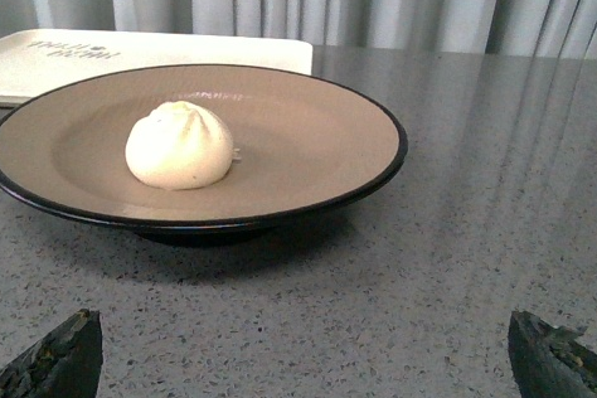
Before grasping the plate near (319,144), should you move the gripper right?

yes

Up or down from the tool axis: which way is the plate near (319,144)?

down

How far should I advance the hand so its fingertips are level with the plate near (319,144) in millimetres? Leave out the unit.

206

